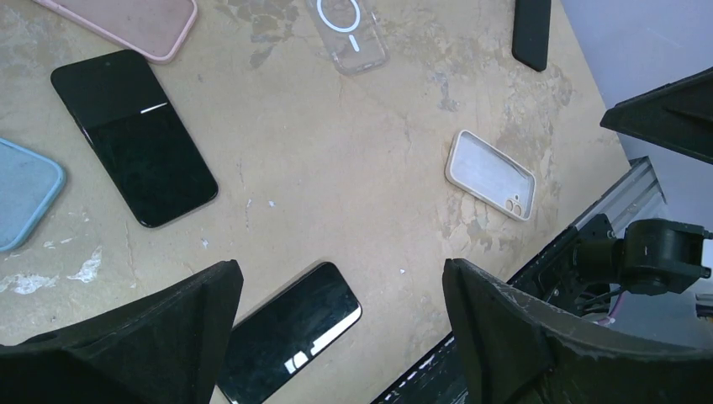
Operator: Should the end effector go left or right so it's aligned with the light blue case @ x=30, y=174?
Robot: Left, no doubt.
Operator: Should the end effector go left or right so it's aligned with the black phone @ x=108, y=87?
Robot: Left, no doubt.
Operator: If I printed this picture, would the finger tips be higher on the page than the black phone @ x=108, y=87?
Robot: No.
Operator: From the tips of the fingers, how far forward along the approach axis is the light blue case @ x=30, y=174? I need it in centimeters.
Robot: Close to 11.8 centimeters.
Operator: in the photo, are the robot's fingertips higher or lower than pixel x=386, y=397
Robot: In the photo, the robot's fingertips appear higher than pixel x=386, y=397.
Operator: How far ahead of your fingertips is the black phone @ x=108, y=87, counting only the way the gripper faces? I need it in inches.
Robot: Something like 7.6 inches.
